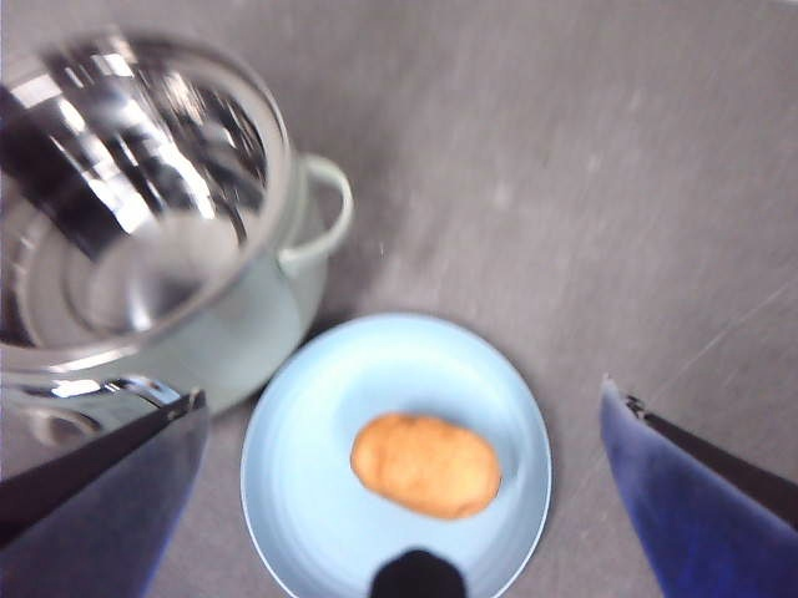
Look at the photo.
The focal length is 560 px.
Is the plate near (322, 532) to the right of the gripper? True or false? -> false
Should the gripper go down or up in the frame to widen its gap from the orange-brown potato? -> up
Toward the orange-brown potato near (428, 464), how far does the plate near (322, 532) need to go in each camera direction: left/right, up/down, forward/back? Report lengths in cm. Positive means right and down and forward. -> (6.7, -5.4, -3.4)
